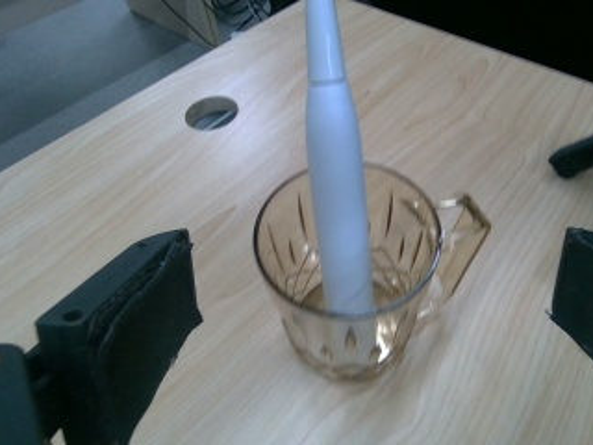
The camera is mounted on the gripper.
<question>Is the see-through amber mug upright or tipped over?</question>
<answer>The mug is upright.</answer>
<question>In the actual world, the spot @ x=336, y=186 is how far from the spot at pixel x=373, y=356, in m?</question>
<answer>Approx. 0.083 metres.</answer>
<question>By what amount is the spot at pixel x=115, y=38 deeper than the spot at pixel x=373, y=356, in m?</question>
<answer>Approx. 1.511 metres.</answer>
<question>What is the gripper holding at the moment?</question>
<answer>The gripper isn't holding anything.</answer>
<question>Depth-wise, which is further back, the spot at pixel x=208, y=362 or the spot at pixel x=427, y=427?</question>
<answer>The spot at pixel x=208, y=362.</answer>
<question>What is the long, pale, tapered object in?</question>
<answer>The see-through amber mug</answer>
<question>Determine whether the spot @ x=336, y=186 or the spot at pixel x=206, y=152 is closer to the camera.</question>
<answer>The spot @ x=336, y=186.</answer>
